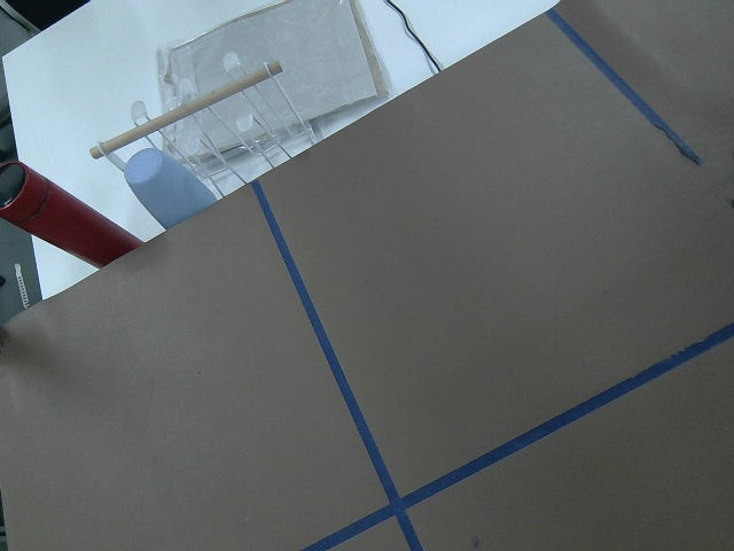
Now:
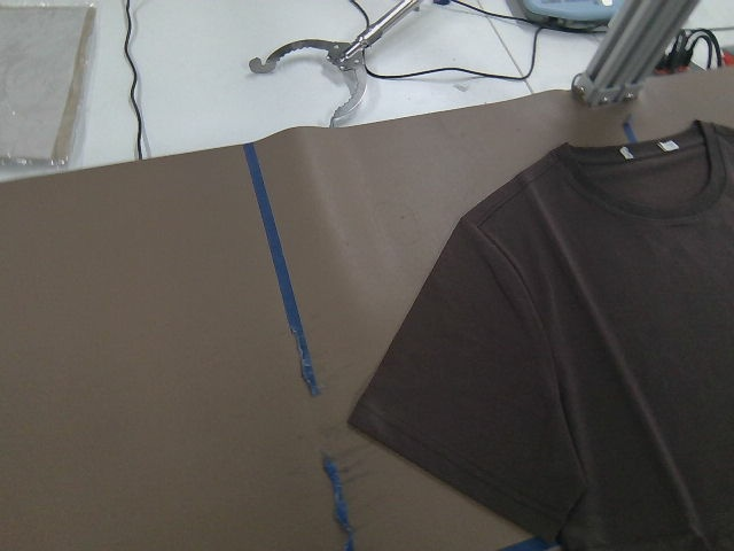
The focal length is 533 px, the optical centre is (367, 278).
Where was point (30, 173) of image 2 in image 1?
[368, 110]
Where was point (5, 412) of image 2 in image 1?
[474, 238]
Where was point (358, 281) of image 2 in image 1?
[695, 74]
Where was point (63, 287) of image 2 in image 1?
[468, 153]
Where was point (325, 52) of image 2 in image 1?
out of view
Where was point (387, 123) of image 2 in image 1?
out of view
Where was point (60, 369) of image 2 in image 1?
[496, 202]
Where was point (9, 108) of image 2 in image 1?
[329, 72]
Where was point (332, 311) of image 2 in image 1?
[684, 102]
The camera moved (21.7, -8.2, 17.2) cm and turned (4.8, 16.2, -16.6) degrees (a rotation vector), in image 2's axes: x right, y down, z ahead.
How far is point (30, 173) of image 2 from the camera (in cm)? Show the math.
In image 1: (368, 110)
Lens distortion: small
Without the rotation = (368, 110) rotated by (-4.8, -16.2, 16.6) degrees = (260, 139)
Disparity in x = 260 - 30 = 230 px
Pixels from centre = 260 - 367 = -107 px
Depth = (focal length * move right - pixels from centre * move ahead) / disparity = (533 * 21.7 - (-107) * 17.2) / 230 = (11566.1 - (-1840.4)) / 230 = 13406.5 / 230 = 58.3 cm
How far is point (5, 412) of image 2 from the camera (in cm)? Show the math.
In image 1: (474, 238)
Lens distortion: small
Without the rotation = (474, 238) rotated by (-4.8, -16.2, 16.6) degrees = (324, 293)
Disparity in x = 324 - 5 = 319 px
Pixels from centre = 324 - 367 = -43 px
Depth = (focal length * move right - pixels from centre * move ahead) / disparity = (533 * 21.7 - (-43) * 17.2) / 319 = (11566.1 - (-739.6)) / 319 = 12305.7 / 319 = 38.6 cm
